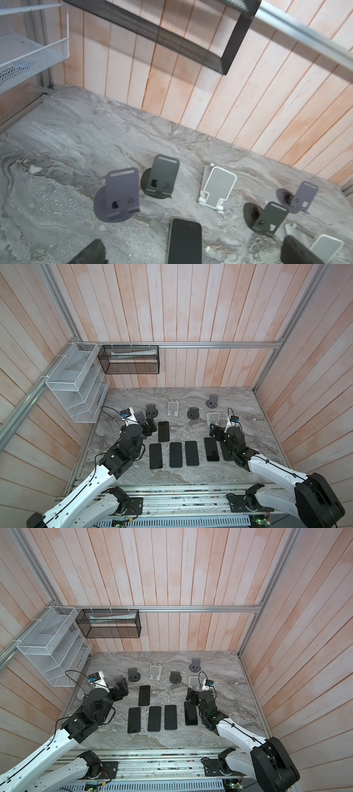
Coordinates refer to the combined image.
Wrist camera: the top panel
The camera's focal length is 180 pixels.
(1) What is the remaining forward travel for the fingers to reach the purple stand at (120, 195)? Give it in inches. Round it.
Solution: 8 in.
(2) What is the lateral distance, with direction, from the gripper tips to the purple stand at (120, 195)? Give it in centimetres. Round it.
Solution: Left: 13 cm.
